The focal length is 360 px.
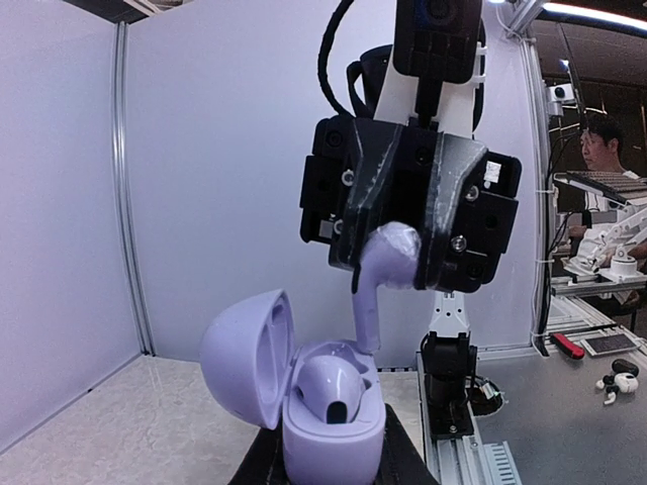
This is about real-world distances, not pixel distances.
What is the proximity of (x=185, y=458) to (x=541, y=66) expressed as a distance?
3.408 ft

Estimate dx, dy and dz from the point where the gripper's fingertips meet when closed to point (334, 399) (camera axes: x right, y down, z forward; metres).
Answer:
(0.000, -0.022, -0.033)

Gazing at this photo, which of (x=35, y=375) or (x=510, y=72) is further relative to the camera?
(x=510, y=72)

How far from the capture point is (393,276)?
0.084 meters

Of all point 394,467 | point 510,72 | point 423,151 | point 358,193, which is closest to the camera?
point 394,467

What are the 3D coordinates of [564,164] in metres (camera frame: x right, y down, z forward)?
(0.514, -0.170, 0.634)

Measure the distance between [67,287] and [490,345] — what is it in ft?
3.222

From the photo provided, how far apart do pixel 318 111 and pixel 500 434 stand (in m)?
0.711

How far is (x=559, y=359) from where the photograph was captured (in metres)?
0.638

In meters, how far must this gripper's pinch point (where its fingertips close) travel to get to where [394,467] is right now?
0.036

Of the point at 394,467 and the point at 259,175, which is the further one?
the point at 259,175

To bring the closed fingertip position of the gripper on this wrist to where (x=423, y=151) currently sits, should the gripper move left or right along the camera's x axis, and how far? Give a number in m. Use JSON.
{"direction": "right", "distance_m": 0.041}

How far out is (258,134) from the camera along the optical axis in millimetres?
770

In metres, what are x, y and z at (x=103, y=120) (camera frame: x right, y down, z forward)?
(-0.579, -0.321, 0.773)

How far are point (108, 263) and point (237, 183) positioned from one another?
1.313 feet

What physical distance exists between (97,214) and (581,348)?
1.187m

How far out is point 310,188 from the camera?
16.6 centimetres

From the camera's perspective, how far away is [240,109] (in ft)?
2.521

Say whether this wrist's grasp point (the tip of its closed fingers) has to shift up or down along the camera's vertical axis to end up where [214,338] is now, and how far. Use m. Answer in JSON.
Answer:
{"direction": "up", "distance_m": 0.032}

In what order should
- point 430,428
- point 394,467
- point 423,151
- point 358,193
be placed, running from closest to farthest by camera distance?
point 394,467, point 358,193, point 423,151, point 430,428

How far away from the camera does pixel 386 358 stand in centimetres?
79.1

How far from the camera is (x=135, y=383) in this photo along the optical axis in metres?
0.692

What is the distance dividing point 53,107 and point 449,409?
39.75 inches

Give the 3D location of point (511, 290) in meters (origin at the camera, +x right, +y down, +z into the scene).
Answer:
(0.418, 0.106, 0.724)

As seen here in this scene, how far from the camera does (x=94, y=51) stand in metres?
0.699

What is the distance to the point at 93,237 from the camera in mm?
751

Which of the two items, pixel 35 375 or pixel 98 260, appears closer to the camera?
pixel 35 375
